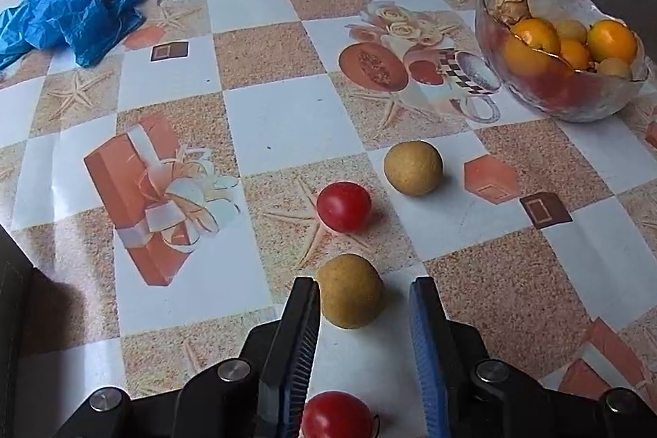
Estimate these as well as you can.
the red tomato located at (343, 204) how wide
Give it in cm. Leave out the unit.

2.2

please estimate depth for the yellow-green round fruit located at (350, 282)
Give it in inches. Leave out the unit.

5.7

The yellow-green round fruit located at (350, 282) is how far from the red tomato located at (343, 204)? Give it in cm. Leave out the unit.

3.7

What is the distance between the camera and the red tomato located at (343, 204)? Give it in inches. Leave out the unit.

6.8

